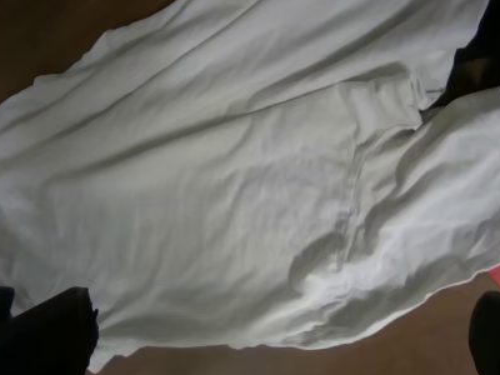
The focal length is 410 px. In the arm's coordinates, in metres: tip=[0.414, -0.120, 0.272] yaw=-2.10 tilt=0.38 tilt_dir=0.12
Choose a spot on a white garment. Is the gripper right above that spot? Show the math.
White garment: at (215, 178)
Where the gripper would land: (358, 163)
Offset right in the picture ≈ -0.137 m
Offset up in the picture ≈ -0.019 m
Picture right, in the arm's axes = (cos(yaw), sin(yaw)) = (cos(-2.10), sin(-2.10)) = (-0.505, -0.863)
Picture up, in the arm's axes = (-sin(yaw), cos(yaw)) = (0.863, -0.505)
Move = offset right · picture right + offset up · picture up = -0.137 · (-0.505, -0.863) + (-0.019) · (0.863, -0.505) = (0.053, 0.128) m
Goal = tip + move = (0.414, -0.120) + (0.053, 0.128) = (0.467, 0.008) m
Length of the move = √(0.053² + 0.128²) = 0.139 m
Lined up (within 0.02 m)? 0.139 ≥ 0.02, so no
